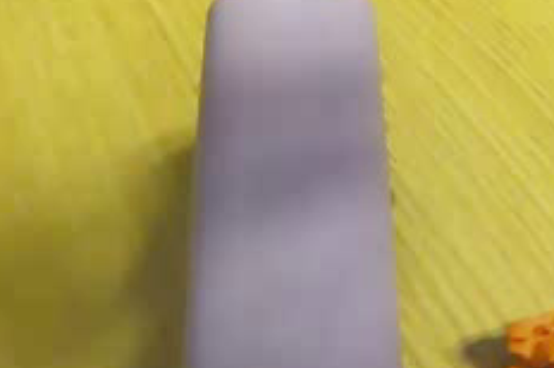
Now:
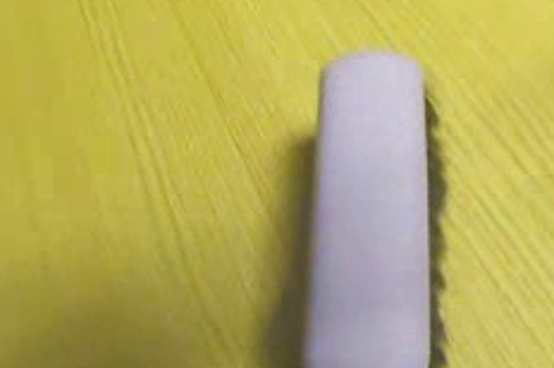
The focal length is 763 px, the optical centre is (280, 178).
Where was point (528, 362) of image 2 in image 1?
out of view
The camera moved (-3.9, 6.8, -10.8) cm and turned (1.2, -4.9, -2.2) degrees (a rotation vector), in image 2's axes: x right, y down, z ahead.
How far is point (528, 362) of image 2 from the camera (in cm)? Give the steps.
In image 1: out of view, so can't triangulate
Depth ≈ 23.2 cm
